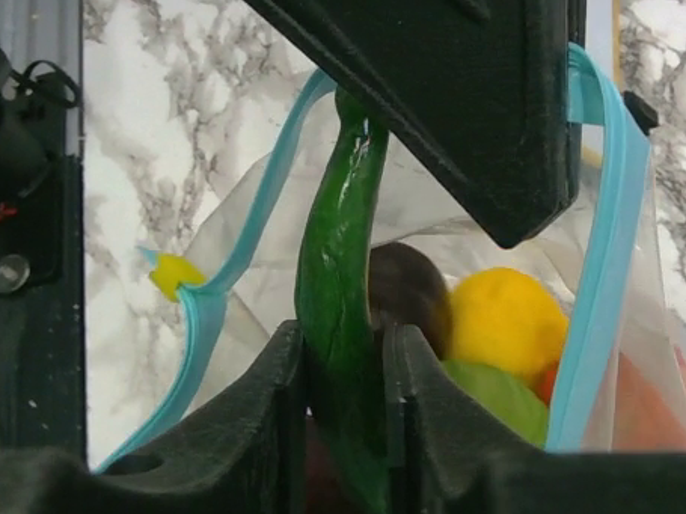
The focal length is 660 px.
- The green toy vegetable @ (332, 299): nearer than 0.8 cm to the end effector's fingertips? True or false?
= False.
